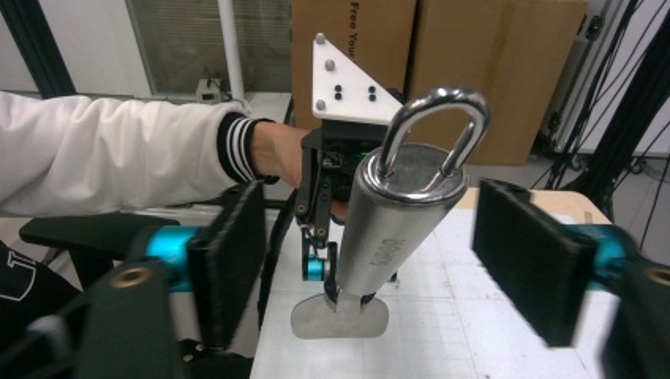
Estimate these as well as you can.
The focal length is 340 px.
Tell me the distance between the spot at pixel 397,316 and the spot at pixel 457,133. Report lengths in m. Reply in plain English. Just about 1.72 m.
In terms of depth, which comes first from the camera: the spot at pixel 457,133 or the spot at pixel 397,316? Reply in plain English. the spot at pixel 397,316
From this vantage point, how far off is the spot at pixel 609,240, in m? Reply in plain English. Its depth is about 0.07 m.
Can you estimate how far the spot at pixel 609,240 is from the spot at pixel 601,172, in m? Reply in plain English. Around 1.59 m.
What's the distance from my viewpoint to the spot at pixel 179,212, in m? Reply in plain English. Depth: 1.51 m.
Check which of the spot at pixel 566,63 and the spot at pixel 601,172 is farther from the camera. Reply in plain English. The spot at pixel 566,63 is the farther one.
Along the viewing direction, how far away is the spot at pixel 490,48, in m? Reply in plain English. Close to 1.75 m.
